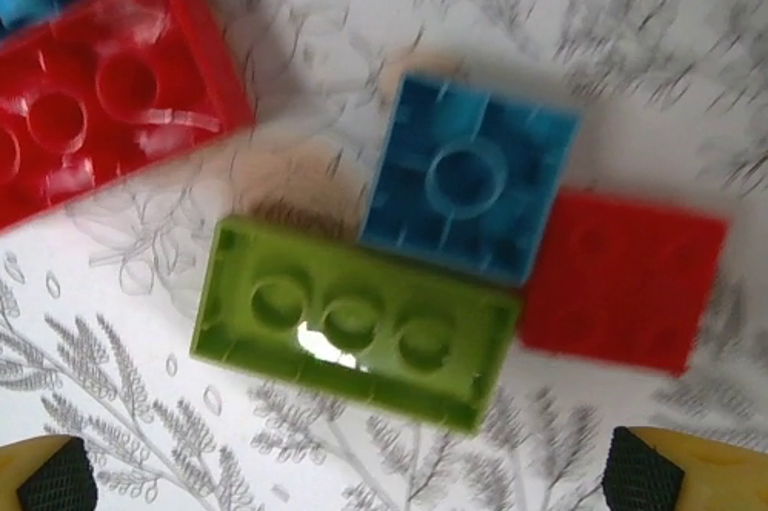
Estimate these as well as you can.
**With image x growing to the right, if the target is the lime green lego at column 308, row 311 and the gripper is at the blue brick at column 471, row 160, is the error (target x minus gripper x) positive or negative?
1) positive 2) negative**
2) negative

**Sweeping a sheet leftward across the whole view, which ends up covered last: the lime green lego at column 308, row 311 or the blue brick at column 471, row 160?
1) the blue brick 2) the lime green lego**
2) the lime green lego

**If the robot collected items in top-down order as shown in the photo, which of the lime green lego at column 308, row 311 or the blue brick at column 471, row 160 would be collected earlier?
1) the blue brick 2) the lime green lego**
1) the blue brick

